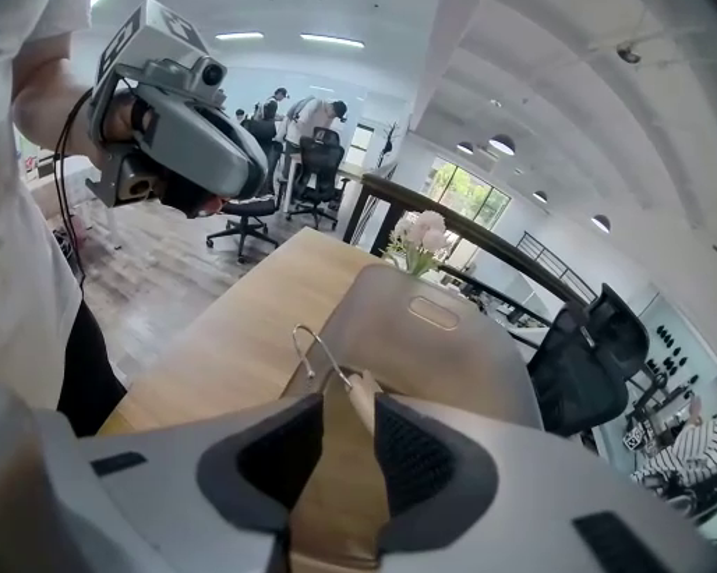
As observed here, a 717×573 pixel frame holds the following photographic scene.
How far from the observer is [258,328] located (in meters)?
0.398

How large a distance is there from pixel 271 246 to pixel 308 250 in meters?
1.450

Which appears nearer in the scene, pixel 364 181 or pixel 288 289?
pixel 288 289

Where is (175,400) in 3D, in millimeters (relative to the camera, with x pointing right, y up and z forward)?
(-283, -176, 234)

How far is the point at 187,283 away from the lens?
1.270m

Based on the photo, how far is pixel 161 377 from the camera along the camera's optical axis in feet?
0.813

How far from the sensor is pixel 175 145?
0.081 metres

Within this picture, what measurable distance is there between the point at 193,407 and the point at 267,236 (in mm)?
1900

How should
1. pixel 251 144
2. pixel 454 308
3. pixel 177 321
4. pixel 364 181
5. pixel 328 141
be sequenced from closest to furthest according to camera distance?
pixel 251 144 < pixel 454 308 < pixel 364 181 < pixel 177 321 < pixel 328 141

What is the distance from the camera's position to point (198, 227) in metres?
1.763

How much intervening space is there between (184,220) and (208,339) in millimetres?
2226

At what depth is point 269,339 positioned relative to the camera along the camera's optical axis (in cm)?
38.8

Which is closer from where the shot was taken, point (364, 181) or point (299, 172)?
point (364, 181)

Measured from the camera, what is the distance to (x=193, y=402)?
0.808 feet

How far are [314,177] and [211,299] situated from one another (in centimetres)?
166.0

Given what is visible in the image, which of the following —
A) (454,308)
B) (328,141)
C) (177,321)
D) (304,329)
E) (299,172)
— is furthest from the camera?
(299,172)

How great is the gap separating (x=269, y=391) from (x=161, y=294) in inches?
57.32

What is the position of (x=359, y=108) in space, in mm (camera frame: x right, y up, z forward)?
(48, 3907, 3835)

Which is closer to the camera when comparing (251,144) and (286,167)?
(251,144)

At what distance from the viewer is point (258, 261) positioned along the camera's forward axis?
67.52 inches

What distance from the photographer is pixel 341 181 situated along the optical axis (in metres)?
2.391

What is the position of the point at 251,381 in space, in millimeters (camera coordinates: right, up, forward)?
(-180, -160, 312)

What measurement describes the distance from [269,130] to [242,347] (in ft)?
7.109
